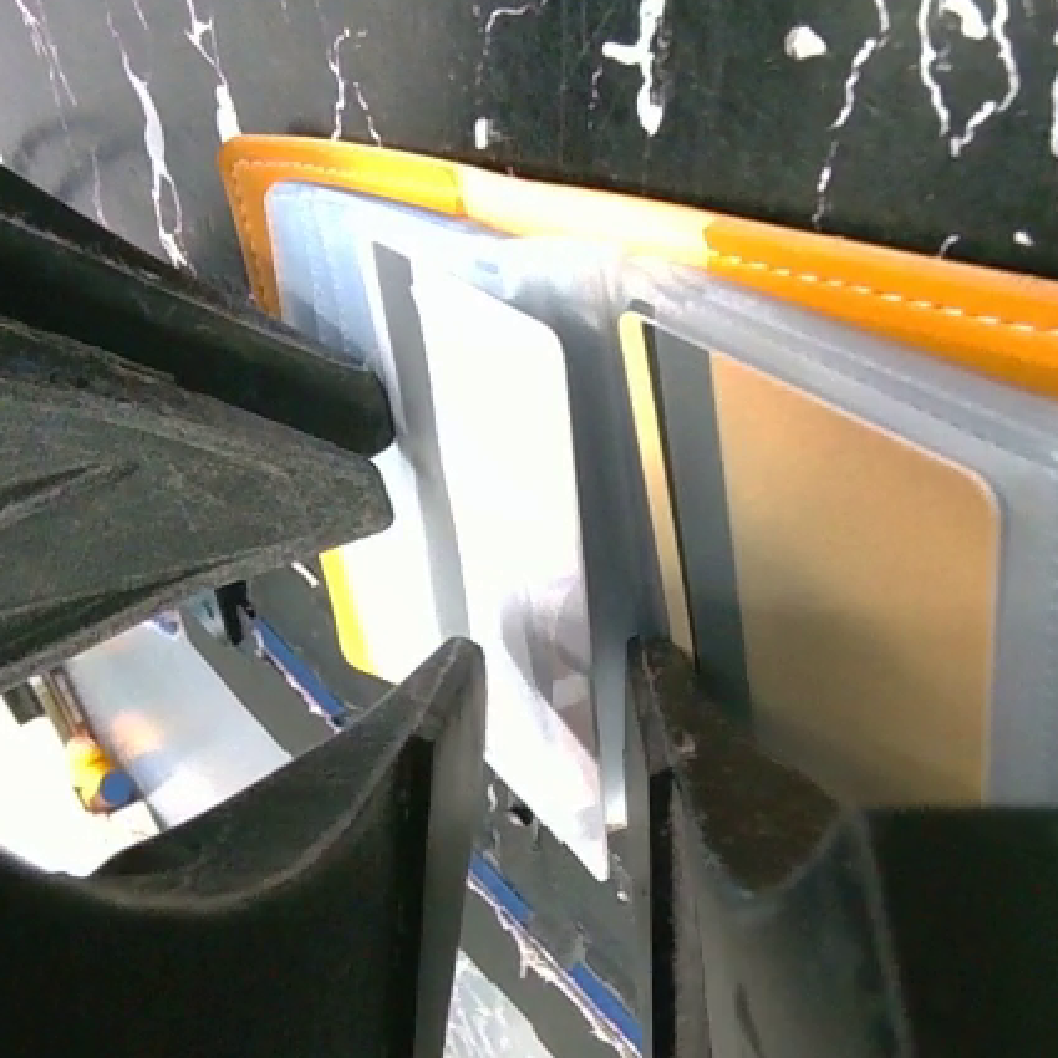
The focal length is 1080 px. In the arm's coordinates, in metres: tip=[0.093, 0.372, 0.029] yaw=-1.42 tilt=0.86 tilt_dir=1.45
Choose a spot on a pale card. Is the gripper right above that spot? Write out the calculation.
Pale card: pixel (509, 471)
Spot straight below the gripper: (558, 652)
Offset right in the image ~ -0.012 m
Offset up in the image ~ 0.024 m
Image right, in the arm's axes = (cos(yaw), sin(yaw)) = (cos(-1.42), sin(-1.42)) = (0.150, -0.989)
Image up, in the arm's axes = (-sin(yaw), cos(yaw)) = (0.989, 0.150)
Move = offset right * image right + offset up * image up = -0.012 * (0.150, -0.989) + 0.024 * (0.989, 0.150) = (0.022, 0.015) m
New position = tip + move = (0.093, 0.372) + (0.022, 0.015) = (0.115, 0.387) m
Length of the move = sqrt(0.022**2 + 0.015**2) = 0.027 m
Lined up (within 0.02 m)? 0.027 >= 0.02, so no
